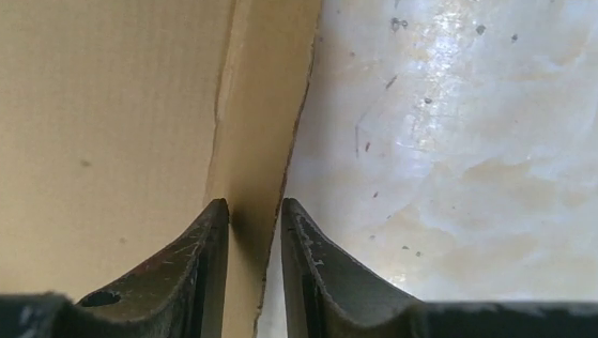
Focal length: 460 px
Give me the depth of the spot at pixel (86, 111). About 15.5 cm.
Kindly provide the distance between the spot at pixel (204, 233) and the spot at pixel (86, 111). About 7.7 cm.
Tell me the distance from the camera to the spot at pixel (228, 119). About 15.2 cm.
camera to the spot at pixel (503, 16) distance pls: About 13.6 cm.
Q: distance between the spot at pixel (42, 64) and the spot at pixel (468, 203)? About 15.2 cm.
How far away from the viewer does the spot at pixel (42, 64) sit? About 14.7 cm.
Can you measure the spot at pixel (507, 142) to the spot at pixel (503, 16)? About 4.1 cm.
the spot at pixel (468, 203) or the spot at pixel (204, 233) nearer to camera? The spot at pixel (204, 233).
